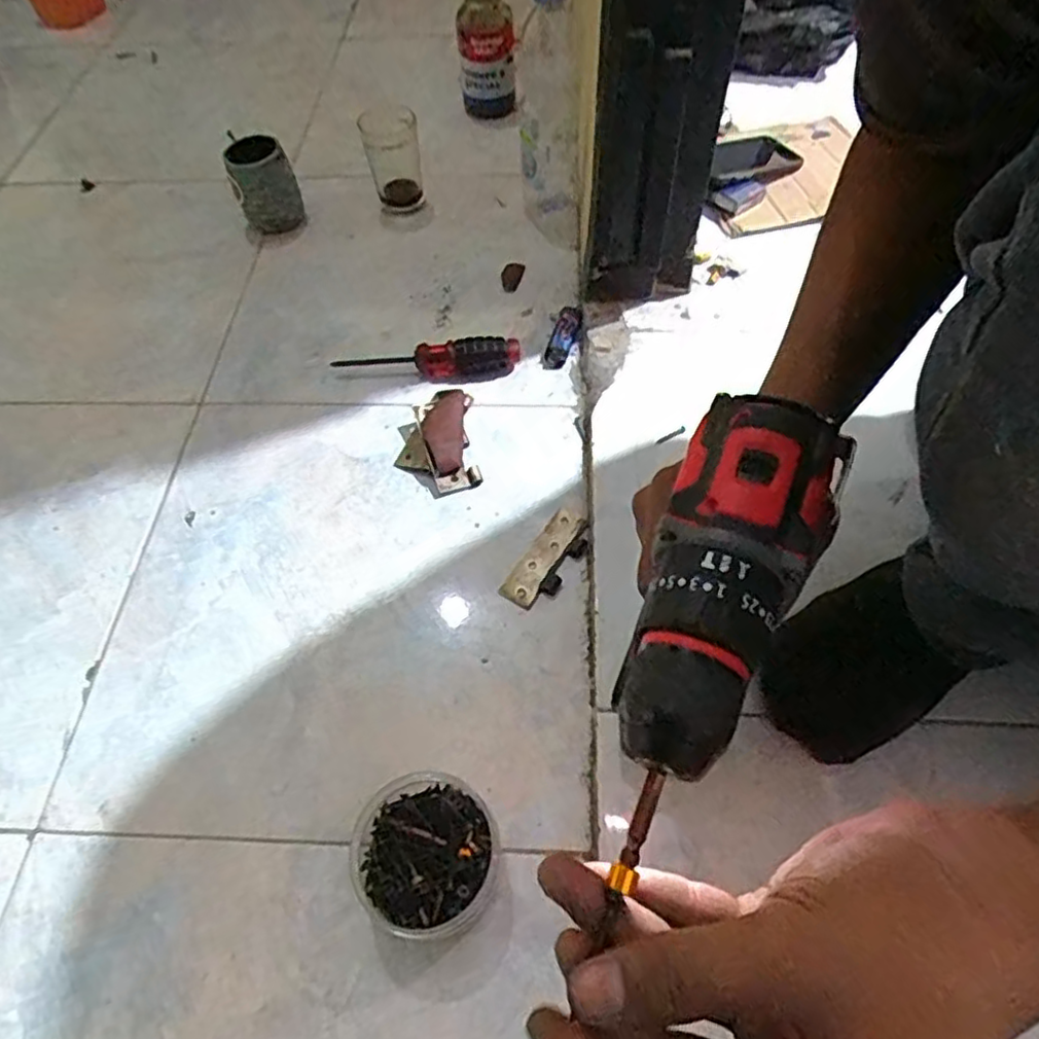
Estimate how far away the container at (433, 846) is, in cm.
44.3
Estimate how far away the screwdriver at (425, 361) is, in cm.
69.4
